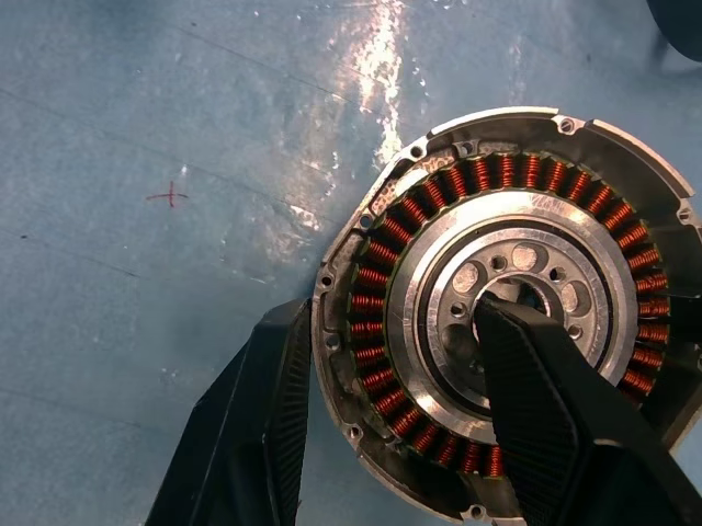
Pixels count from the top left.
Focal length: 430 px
Q1. I need the actual distance from pixel (438, 492) to pixel (88, 52), not the on-screen one.
A1. 14.7 centimeters

Q2. Depth reading at pixel (541, 249)?
A2. 10.8 centimeters

Q3. distance from camera to pixel (88, 52)?
A3. 11.8 centimeters

Q4. Distance of pixel (676, 235) relative to pixel (671, 345)?
A4. 2.7 centimeters

Q5. Check whether the distance from the camera to pixel (681, 329) exceeds 8 centimeters.
A5. Yes

Q6. Under 7 centimeters from the camera, pixel (438, 492)?
A6. No

Q7. Range to pixel (671, 345)?
A7. 10.7 centimeters

